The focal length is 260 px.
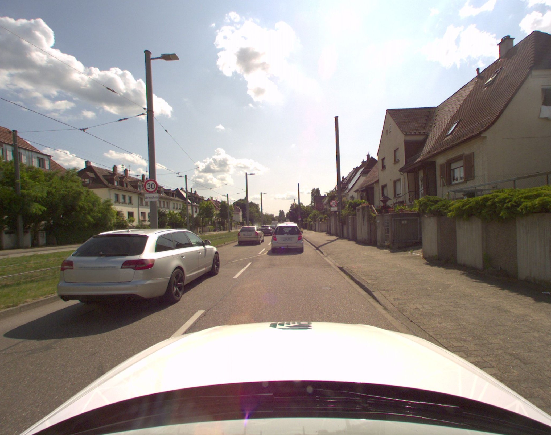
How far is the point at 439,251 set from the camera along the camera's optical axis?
8.30 meters

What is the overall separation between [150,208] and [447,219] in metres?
58.2

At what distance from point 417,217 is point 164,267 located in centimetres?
1140

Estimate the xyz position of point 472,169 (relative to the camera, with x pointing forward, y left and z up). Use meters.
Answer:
(12.60, -9.94, 2.40)

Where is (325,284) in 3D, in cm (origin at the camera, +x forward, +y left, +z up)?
(636, -128, -164)

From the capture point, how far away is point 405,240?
12.1 metres

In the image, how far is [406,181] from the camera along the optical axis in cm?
1993

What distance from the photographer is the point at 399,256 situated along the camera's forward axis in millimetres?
9719

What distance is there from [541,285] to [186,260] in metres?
7.24

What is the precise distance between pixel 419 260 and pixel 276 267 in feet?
16.1

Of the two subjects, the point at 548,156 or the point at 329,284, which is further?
the point at 548,156

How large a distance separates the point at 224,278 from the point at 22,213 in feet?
92.1

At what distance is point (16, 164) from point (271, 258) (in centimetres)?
2786

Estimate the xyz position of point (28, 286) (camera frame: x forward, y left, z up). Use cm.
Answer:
(659, 604, -168)

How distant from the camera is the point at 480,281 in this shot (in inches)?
210

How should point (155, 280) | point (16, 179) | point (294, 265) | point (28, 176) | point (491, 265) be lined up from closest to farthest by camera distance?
1. point (155, 280)
2. point (491, 265)
3. point (294, 265)
4. point (16, 179)
5. point (28, 176)

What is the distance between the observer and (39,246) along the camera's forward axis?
87.7 feet

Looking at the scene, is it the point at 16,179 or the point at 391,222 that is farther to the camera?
the point at 16,179

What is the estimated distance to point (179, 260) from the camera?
540cm

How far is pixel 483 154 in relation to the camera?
11.8 metres

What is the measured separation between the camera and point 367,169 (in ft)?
131

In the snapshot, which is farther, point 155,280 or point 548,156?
point 548,156

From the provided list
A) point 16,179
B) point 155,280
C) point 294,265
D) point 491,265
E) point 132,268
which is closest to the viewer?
point 132,268
